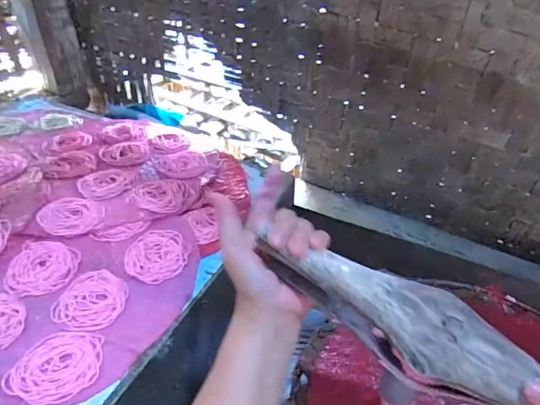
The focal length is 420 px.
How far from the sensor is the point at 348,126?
0.823m

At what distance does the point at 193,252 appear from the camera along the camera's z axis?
554 mm

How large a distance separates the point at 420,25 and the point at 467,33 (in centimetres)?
7.3

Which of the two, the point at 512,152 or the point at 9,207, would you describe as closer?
the point at 9,207

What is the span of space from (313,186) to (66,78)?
2.234 feet

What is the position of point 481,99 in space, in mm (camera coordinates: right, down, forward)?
(345, -169, 657)

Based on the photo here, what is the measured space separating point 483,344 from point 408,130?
542 mm

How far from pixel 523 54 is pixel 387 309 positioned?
1.659ft

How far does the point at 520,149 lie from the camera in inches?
26.49

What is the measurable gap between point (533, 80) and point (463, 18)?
141 millimetres

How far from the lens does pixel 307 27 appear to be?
756 mm

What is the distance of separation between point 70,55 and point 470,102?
93.6 cm

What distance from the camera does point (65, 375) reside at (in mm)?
418

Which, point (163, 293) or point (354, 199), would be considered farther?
point (354, 199)

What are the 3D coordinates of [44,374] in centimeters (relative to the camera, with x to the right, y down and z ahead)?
(-21.4, 16.4, 41.7)

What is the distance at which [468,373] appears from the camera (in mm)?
269

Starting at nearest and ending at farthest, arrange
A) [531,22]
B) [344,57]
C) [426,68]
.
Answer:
[531,22] < [426,68] < [344,57]

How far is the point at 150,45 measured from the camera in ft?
3.296

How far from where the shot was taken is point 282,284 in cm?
34.7

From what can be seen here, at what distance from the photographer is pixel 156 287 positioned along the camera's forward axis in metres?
0.511

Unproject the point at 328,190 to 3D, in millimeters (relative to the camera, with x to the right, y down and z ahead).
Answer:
(134, -28, 933)

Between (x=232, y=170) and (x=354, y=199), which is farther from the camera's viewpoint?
(x=354, y=199)

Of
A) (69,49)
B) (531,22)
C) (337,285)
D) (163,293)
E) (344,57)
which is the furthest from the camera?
(69,49)
